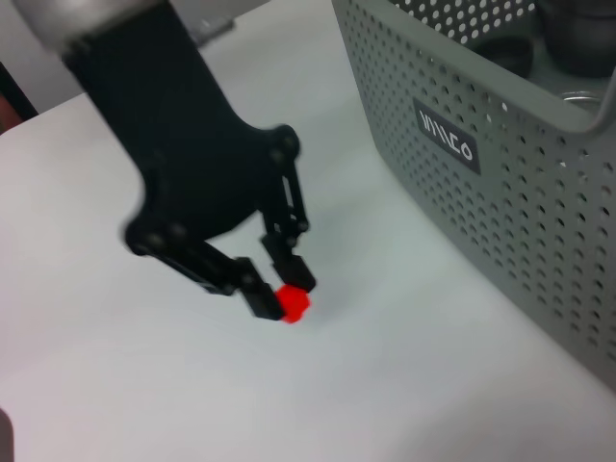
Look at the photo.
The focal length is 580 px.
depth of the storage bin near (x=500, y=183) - 25.9cm
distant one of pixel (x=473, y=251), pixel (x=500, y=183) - pixel (x=473, y=251)
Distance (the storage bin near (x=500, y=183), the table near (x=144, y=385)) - 25.3cm
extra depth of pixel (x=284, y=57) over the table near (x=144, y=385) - 24.5cm
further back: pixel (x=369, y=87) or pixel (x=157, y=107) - pixel (x=369, y=87)
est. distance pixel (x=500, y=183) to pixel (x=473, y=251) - 8.7cm
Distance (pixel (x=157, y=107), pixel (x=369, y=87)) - 18.2cm
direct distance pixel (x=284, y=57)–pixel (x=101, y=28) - 42.6cm
